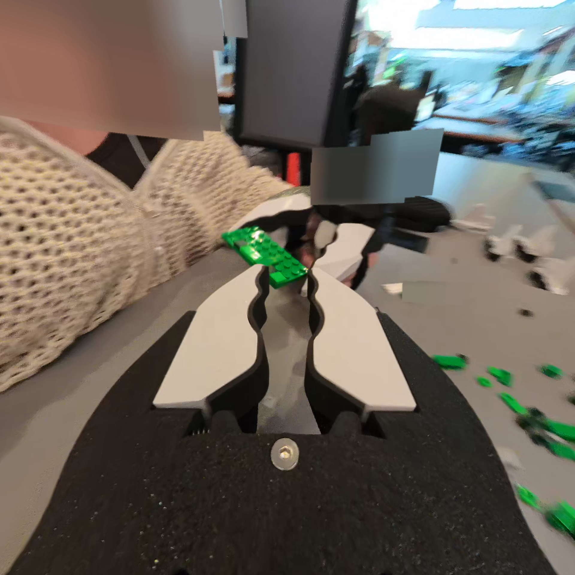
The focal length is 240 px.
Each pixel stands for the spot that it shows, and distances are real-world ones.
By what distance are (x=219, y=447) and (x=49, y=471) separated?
18.6cm

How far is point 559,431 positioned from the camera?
0.593 ft

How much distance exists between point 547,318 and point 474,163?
3.806ft

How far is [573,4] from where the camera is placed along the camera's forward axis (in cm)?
346.4

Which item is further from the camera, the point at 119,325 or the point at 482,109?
the point at 482,109

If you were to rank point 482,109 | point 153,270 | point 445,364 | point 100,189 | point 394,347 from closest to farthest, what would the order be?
point 394,347, point 100,189, point 445,364, point 153,270, point 482,109

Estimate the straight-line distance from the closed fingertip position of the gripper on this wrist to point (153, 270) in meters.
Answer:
0.200

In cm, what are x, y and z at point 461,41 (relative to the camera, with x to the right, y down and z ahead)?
(278.3, -394.3, 386.2)

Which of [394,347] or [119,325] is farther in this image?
[119,325]

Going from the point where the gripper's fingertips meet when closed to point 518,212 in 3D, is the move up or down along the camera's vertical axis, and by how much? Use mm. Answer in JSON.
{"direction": "up", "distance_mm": 190}

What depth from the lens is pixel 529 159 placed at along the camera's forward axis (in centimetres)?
344.7

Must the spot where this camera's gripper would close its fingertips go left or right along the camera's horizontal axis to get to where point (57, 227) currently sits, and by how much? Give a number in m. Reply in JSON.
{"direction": "left", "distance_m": 0.166}

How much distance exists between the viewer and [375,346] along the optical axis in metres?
0.079

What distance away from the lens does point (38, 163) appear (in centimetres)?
16.9

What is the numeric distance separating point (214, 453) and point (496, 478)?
58 mm

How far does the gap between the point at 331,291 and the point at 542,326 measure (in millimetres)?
326

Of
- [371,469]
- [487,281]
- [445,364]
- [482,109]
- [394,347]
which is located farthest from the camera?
[482,109]

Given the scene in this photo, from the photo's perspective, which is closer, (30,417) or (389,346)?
(389,346)

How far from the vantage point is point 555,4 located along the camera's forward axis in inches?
137.46

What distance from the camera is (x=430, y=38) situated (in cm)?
390.8

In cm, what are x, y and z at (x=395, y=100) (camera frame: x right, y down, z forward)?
(7.8, -13.6, 17.5)

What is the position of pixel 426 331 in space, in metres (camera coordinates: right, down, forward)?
(0.150, 0.047, 0.261)

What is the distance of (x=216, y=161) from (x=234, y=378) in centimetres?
34.4

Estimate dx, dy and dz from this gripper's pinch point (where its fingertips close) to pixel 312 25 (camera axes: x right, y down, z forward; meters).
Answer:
(0.050, -0.511, 0.337)

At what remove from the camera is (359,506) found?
0.043 metres

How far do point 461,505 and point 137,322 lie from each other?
27.1 centimetres

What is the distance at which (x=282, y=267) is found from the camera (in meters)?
0.164
